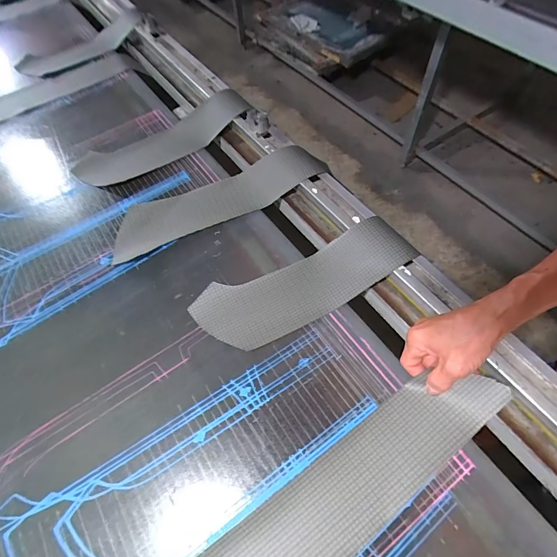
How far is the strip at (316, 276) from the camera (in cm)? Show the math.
Edge pixels: (204, 330), (411, 244)
True size: about 31.4 cm
Size in the image = sqrt((411 - 204)^2 + (330 - 244)^2) = 224 px
Focal length: about 340 px
Distance = focal length * true size / size in the image = 340 * 31.4 / 224 = 47.7 cm
